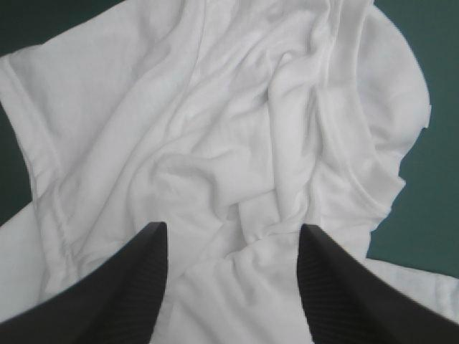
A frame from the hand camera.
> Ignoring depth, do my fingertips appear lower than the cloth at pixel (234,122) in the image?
yes
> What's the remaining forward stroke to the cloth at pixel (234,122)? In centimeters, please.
11.8 cm
